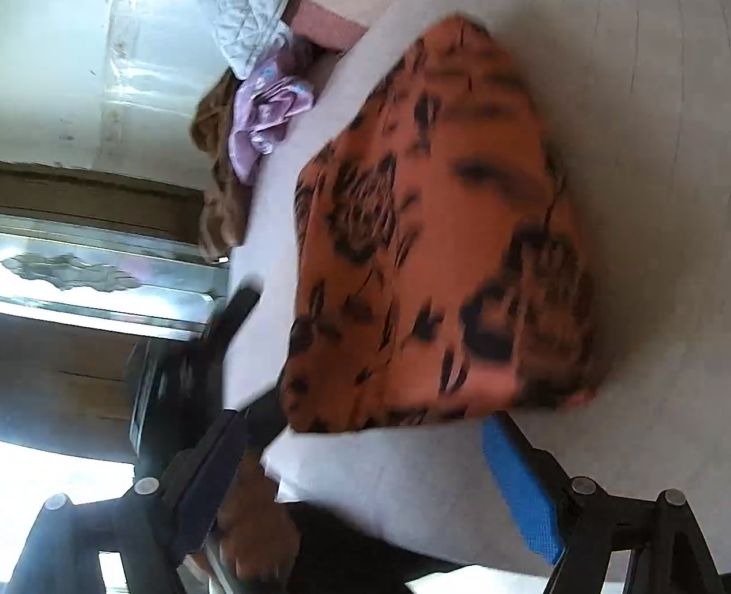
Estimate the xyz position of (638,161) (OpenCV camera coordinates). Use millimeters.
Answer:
(157, -79, 149)

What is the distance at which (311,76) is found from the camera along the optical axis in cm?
63.3

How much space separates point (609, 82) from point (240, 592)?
0.406 metres

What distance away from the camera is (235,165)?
723mm

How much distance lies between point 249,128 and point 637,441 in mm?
753

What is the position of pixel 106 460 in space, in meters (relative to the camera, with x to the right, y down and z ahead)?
(-0.876, 0.545, 0.874)

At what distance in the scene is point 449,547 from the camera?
0.702 feet

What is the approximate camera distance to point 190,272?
48.28 inches

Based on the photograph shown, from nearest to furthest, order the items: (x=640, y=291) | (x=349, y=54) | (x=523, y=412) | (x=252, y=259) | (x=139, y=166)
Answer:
(x=640, y=291) → (x=523, y=412) → (x=349, y=54) → (x=252, y=259) → (x=139, y=166)

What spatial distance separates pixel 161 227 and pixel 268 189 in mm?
764

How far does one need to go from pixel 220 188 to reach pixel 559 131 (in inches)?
31.88

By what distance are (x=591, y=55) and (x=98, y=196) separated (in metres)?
1.526

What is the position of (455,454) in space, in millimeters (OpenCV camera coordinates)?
(64, 111, 229)

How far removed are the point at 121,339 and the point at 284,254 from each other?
854 millimetres

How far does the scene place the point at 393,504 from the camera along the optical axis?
0.892ft

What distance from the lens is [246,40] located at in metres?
0.505

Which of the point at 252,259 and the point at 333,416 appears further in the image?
the point at 252,259

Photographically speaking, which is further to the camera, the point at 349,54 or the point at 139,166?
the point at 139,166

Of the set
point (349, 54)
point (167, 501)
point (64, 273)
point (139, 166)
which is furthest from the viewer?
point (139, 166)

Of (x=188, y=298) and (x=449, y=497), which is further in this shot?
(x=188, y=298)

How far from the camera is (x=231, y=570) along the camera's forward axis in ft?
0.539

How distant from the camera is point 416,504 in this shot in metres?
0.251

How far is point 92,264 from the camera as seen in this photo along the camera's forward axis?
3.376 ft
